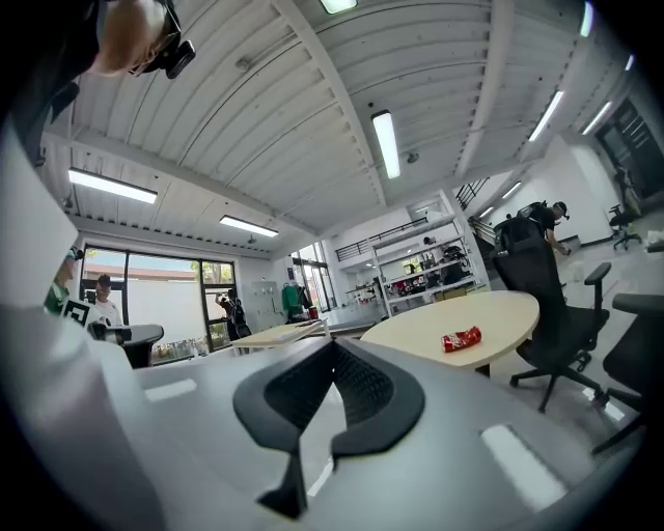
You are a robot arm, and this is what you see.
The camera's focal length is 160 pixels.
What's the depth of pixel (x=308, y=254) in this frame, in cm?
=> About 508.1 centimeters.
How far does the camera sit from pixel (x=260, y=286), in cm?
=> Estimated at 355.6 centimeters.
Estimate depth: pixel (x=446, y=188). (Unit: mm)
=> Roughly 2845 millimeters from the viewpoint.
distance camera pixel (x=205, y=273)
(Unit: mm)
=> About 2994 millimeters from the camera.
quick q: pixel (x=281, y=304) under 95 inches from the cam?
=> No.
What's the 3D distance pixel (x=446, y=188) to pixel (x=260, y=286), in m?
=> It's about 4.852 meters.
